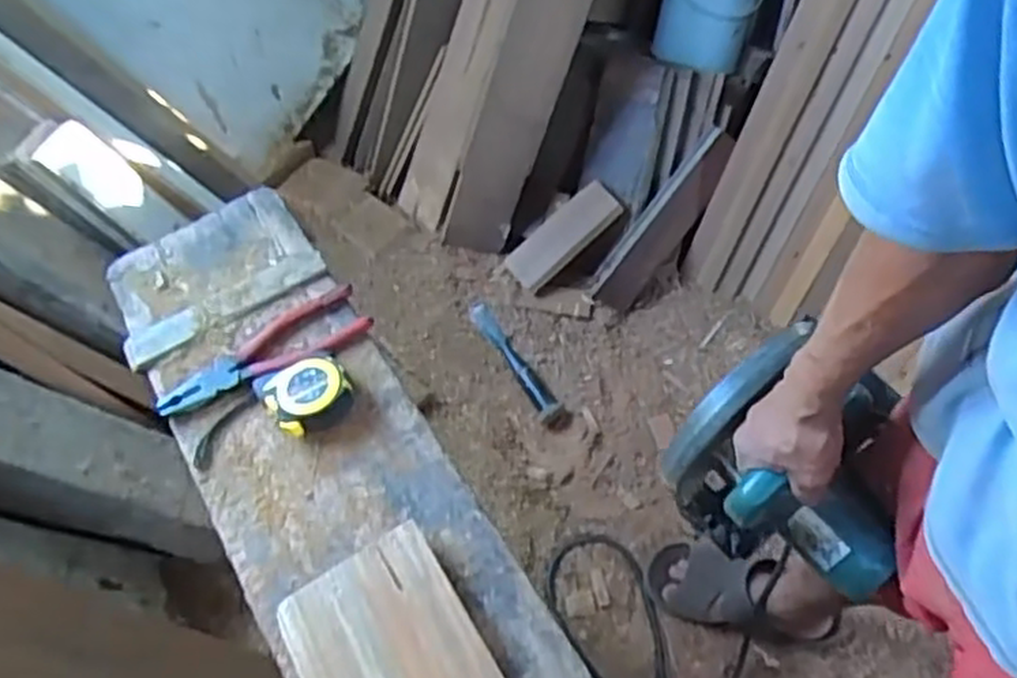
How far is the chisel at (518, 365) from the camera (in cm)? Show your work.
Edges: (471, 307), (562, 426)
True span across the view ≈ 25.5 cm
Span in the image = √((562 - 471)² + (426 - 307)²) = 150 px
Focal length ≈ 830 px
Depth = focal length × true span / span in the image = 830 × 25.5 / 150 = 141.1 cm
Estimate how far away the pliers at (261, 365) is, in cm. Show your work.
Edges: (156, 412), (370, 317)
True span across the view ≈ 21.7 cm
Span in the image = √((370 - 156)² + (412 - 317)²) = 234 px
Depth = focal length × true span / span in the image = 830 × 21.7 / 234 = 77.0 cm
